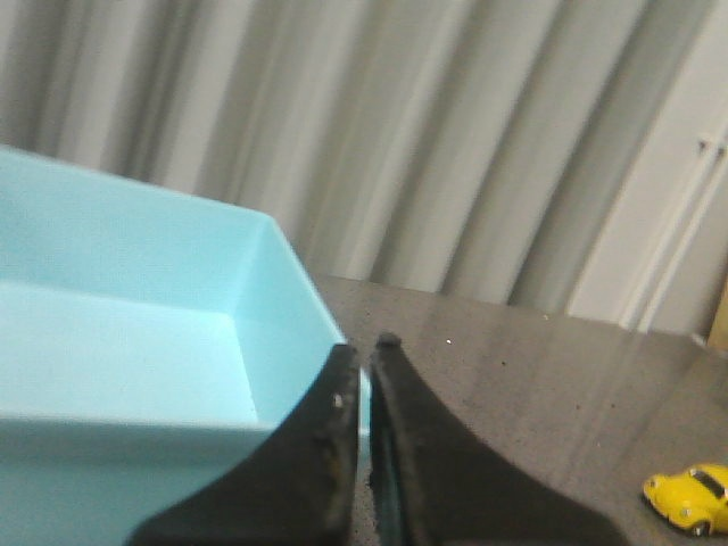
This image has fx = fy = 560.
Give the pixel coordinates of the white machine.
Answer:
I can't spot any white machine.
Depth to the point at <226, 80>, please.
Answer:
59.7 centimetres
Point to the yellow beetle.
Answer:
<689, 498>
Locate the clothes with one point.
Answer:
I can't tell, because I don't see any clothes.
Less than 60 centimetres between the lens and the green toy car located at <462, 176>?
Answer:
This image doesn't seem to have a green toy car in it.
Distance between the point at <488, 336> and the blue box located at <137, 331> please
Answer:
45.3 centimetres
